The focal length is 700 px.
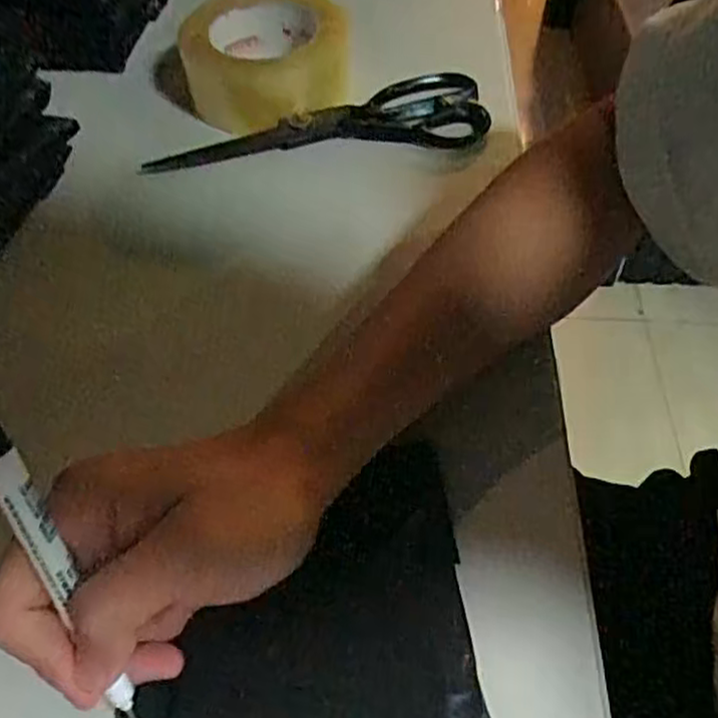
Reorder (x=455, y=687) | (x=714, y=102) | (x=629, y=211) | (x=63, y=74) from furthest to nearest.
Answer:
(x=63, y=74) → (x=629, y=211) → (x=714, y=102) → (x=455, y=687)

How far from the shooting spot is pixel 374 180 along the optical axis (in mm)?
463

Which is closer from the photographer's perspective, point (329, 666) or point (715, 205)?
point (329, 666)

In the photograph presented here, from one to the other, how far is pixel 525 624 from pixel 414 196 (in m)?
0.28

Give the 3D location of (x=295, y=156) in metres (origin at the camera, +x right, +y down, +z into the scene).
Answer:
(-0.043, -0.135, 0.467)

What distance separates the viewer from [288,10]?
50.3 cm

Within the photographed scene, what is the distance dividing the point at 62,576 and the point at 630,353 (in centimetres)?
113.1

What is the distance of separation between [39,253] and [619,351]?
100.5 centimetres

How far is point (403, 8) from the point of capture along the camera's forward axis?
0.71m

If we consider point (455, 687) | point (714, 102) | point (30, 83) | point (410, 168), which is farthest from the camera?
point (410, 168)

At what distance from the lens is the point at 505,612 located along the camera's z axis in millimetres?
277

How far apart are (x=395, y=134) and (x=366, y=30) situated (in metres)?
0.36

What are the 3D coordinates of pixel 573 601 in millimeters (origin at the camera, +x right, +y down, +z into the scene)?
(85, 97, 278)

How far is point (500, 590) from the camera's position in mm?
284

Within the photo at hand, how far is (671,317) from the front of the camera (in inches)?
45.63

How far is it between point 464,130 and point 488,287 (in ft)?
0.55

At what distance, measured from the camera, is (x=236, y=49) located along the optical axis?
528mm

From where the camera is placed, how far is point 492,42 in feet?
2.59

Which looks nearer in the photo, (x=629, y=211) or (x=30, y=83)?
(x=629, y=211)

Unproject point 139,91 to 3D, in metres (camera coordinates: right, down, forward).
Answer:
(-0.162, -0.198, 0.516)

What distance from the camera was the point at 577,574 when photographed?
288mm

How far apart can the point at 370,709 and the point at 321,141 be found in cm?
35.7

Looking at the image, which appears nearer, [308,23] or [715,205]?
[715,205]
